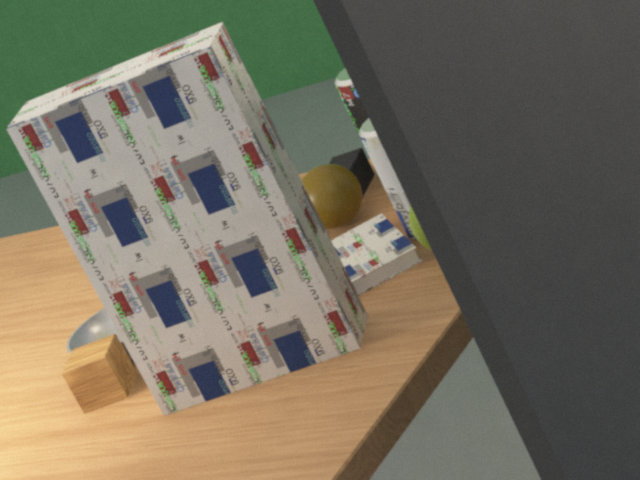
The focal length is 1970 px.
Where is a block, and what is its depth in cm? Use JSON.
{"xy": [99, 373], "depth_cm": 186.6}
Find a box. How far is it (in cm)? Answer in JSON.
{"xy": [191, 221], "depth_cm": 170.7}
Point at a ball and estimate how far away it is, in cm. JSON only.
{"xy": [333, 194], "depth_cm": 198.8}
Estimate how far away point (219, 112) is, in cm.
165.8
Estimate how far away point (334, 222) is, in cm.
200.2
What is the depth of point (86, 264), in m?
1.740
